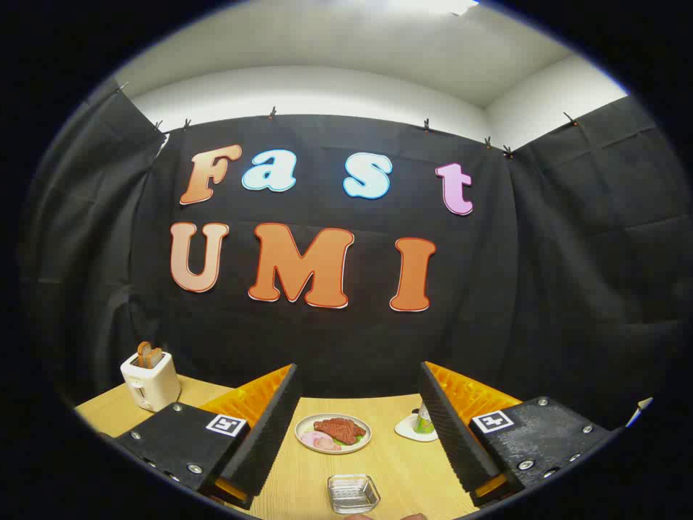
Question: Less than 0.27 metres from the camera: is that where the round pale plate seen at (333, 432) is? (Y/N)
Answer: N

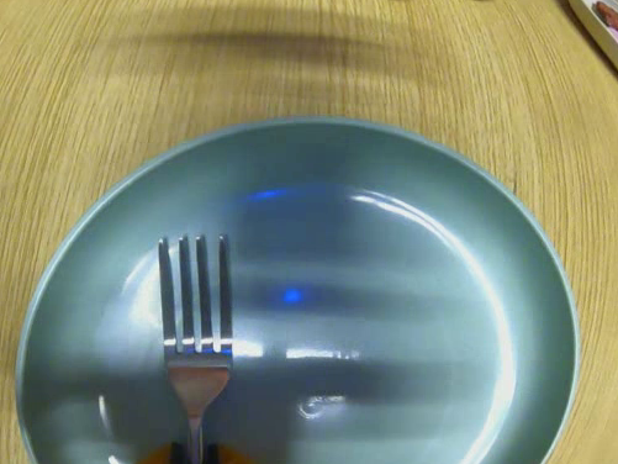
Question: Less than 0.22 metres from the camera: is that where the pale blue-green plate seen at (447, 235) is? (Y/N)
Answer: Y

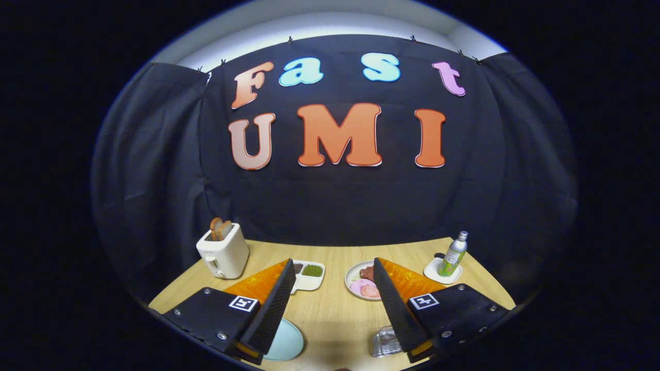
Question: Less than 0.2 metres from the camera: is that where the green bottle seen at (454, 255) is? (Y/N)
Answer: N

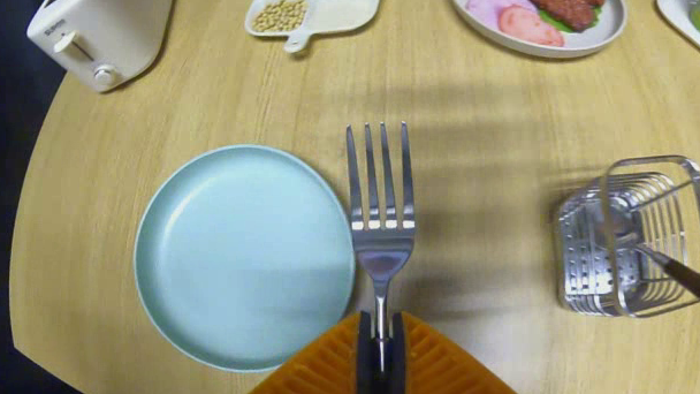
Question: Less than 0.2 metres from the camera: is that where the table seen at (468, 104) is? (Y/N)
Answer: N

